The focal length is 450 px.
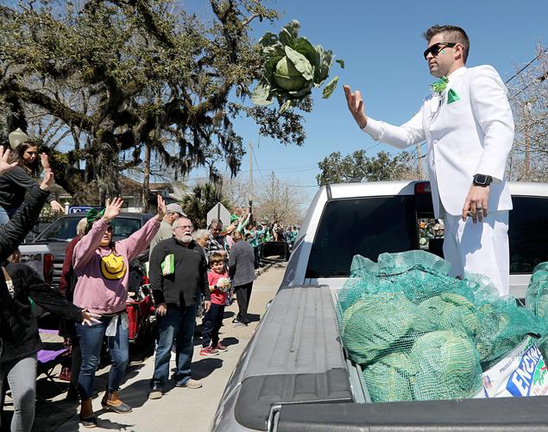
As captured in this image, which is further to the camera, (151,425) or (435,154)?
(151,425)

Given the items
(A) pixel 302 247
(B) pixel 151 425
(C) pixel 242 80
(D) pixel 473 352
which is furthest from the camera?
(C) pixel 242 80

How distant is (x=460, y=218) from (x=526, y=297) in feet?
1.68

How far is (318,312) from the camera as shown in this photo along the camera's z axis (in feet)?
6.48

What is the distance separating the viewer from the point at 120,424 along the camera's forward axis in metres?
4.59

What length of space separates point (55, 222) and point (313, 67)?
830cm

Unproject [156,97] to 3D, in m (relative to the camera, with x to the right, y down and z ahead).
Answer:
(-5.14, -5.20, 19.75)

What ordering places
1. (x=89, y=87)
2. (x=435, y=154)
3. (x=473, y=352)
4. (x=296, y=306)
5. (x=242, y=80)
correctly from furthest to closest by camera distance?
1. (x=89, y=87)
2. (x=242, y=80)
3. (x=435, y=154)
4. (x=296, y=306)
5. (x=473, y=352)

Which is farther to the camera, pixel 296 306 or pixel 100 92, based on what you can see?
pixel 100 92

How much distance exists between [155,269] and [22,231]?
2605 mm

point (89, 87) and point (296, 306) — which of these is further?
point (89, 87)

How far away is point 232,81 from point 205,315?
35.2ft

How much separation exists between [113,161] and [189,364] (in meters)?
15.7

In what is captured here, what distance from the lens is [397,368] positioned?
1.44 m

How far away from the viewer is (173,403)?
521cm

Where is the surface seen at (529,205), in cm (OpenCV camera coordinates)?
(173, -7, 306)

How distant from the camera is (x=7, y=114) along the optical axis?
55.0ft

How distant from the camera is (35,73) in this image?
17.0m

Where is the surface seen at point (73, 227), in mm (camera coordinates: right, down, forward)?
(-4068, 237, 9164)

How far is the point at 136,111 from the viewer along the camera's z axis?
2017 cm

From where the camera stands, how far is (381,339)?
4.92 feet

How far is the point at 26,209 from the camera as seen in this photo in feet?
9.66

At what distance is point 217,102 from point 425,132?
1625 cm
